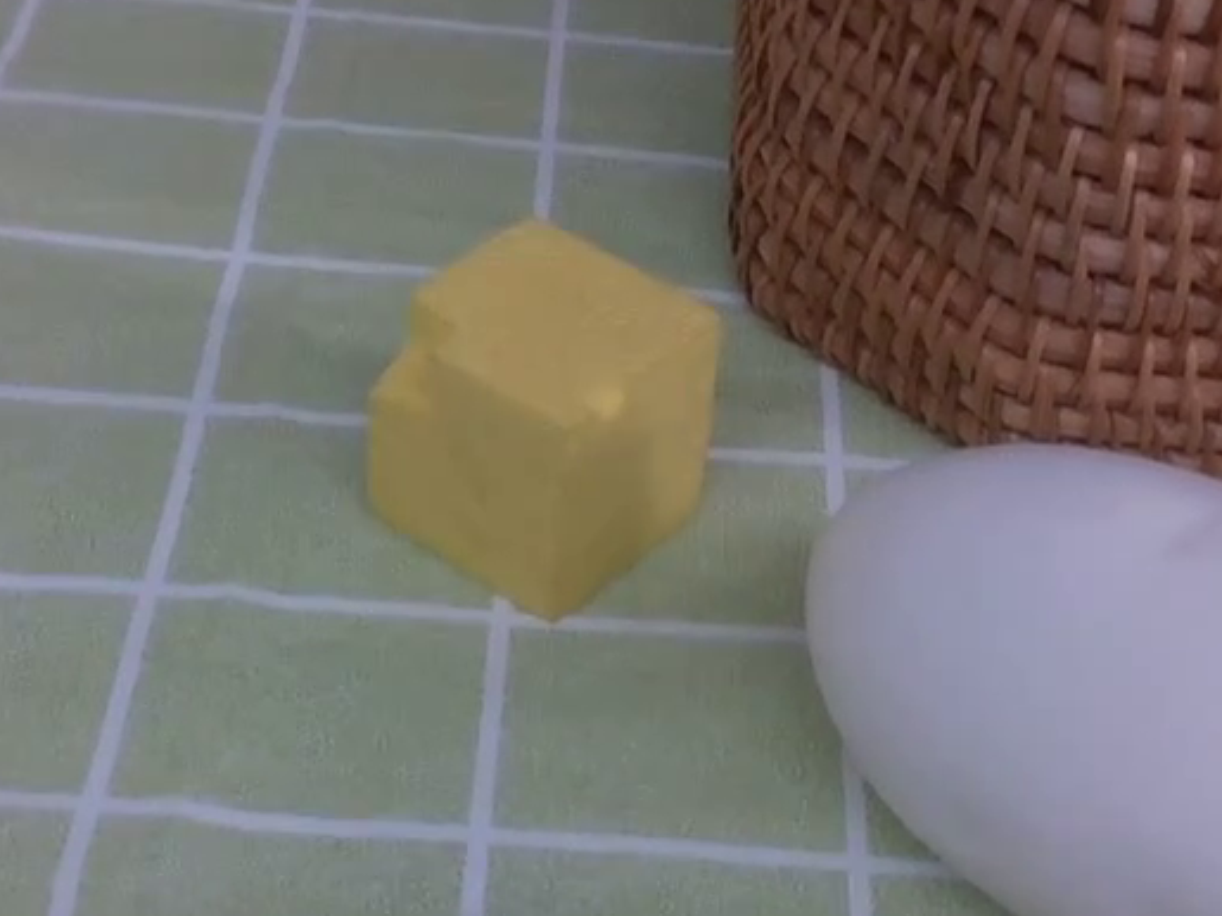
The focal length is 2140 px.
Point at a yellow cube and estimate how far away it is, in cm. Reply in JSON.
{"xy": [537, 406], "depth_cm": 26.5}
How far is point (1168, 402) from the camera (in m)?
0.304
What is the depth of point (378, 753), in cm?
26.8
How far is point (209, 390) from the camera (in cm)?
31.6
